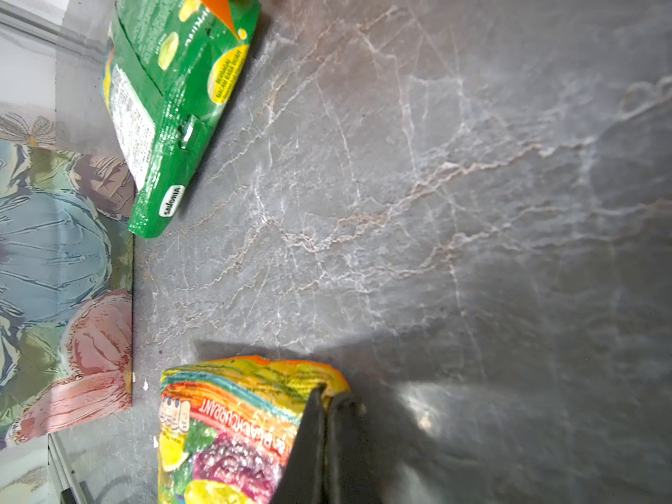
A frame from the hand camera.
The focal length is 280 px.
Between pixel (120,188) and pixel (608,255), the lens is nearest to pixel (608,255).
Out of pixel (287,133) and pixel (545,203), closest to the camera is pixel (545,203).
The range from the camera to pixel (243,173) is 14.3 centimeters.
